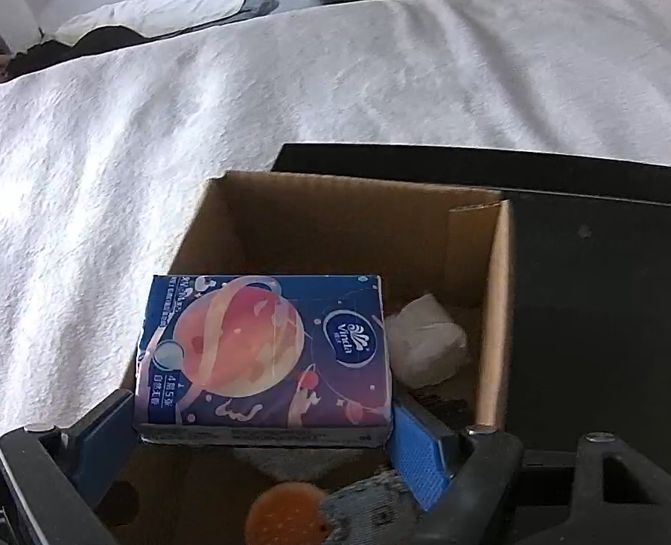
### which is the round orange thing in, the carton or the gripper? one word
Carton

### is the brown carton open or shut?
It's open at the top.

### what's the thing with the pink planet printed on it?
a Vinda tissue pack

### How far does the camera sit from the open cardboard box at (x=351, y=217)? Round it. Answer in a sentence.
In camera coordinates, the open cardboard box at (x=351, y=217) has a depth of 28 centimeters.

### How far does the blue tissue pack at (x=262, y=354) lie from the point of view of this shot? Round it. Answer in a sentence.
Relative to the camera, the blue tissue pack at (x=262, y=354) sits at a depth of 13 centimeters.

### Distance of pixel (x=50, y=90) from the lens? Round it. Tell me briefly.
Pixel (x=50, y=90) has a depth from the camera of 56 centimeters.

